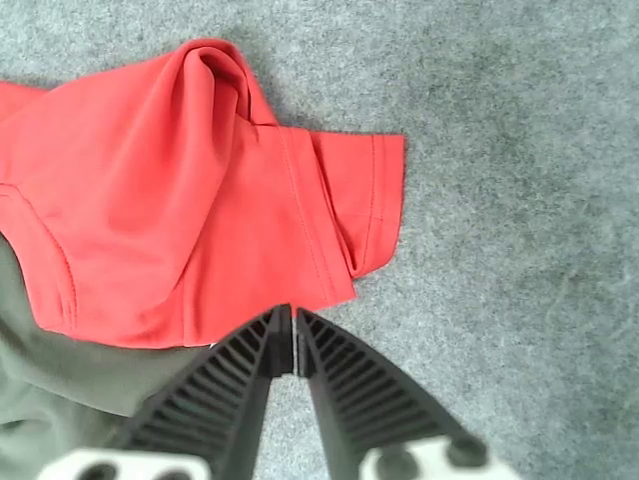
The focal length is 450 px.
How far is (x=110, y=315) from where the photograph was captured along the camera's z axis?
229 millimetres

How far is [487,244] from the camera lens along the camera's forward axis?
263 mm

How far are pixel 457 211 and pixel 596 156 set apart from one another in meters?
0.079

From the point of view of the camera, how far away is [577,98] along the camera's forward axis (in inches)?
9.92

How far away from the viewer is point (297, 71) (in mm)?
283

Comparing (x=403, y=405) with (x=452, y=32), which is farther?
(x=452, y=32)

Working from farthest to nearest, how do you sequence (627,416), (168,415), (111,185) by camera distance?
(627,416)
(111,185)
(168,415)

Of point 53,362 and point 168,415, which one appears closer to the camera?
point 168,415

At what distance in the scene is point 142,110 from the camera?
0.229m

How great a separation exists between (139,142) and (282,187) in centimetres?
7.8

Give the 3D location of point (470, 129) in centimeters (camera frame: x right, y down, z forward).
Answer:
(8.9, -6.5, 26.3)

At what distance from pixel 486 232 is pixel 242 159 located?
147 millimetres

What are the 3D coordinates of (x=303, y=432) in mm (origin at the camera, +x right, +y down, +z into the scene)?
(-9, 121, 286)

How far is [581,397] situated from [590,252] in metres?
0.082

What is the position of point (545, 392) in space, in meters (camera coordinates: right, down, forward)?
(0.130, 0.086, 0.258)

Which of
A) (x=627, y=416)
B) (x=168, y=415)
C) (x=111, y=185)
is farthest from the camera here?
(x=627, y=416)

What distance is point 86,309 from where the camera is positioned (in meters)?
0.230

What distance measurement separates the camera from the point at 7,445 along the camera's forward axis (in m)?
0.260

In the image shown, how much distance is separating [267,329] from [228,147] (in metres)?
0.143

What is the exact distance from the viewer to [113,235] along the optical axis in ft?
0.724

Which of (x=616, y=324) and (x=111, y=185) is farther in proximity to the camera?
(x=616, y=324)

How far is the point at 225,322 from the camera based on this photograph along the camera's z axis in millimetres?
240

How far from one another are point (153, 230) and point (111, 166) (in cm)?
3.9
